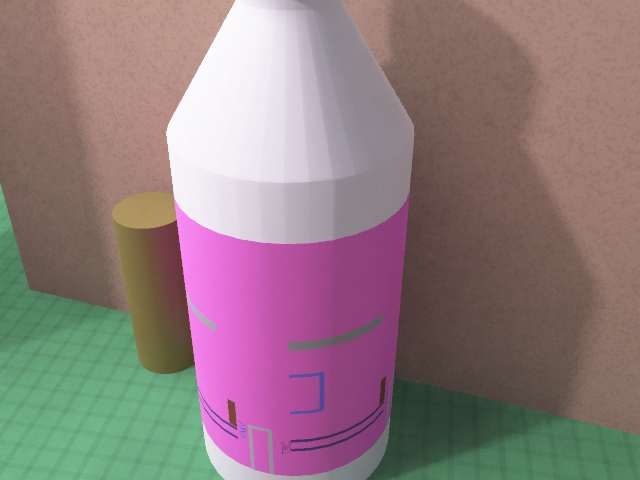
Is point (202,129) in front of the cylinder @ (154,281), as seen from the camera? Yes
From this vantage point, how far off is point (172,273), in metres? 0.259m
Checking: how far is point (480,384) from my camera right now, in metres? 0.270m
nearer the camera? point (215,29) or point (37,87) Point (215,29)
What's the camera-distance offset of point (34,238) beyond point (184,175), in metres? 0.133m
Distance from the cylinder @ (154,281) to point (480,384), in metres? 0.132m
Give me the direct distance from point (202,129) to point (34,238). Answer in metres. 0.173m
